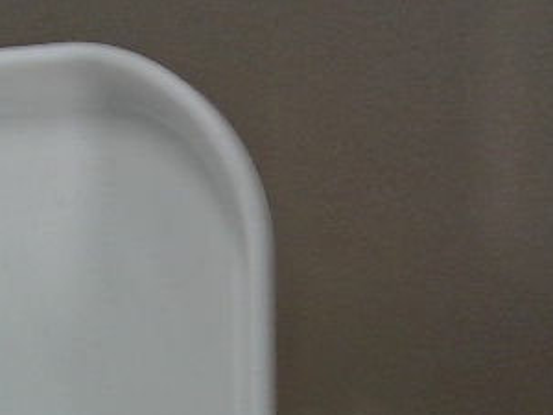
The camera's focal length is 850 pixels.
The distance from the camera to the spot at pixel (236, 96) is 22 cm.
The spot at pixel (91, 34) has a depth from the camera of 23 cm.
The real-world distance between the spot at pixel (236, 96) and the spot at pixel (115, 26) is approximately 4 cm.
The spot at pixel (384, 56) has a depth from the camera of 21 cm.
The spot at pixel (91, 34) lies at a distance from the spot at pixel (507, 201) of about 11 cm.
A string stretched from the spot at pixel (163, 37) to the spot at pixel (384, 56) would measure 6 cm.
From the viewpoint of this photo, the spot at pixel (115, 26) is 23 cm away.
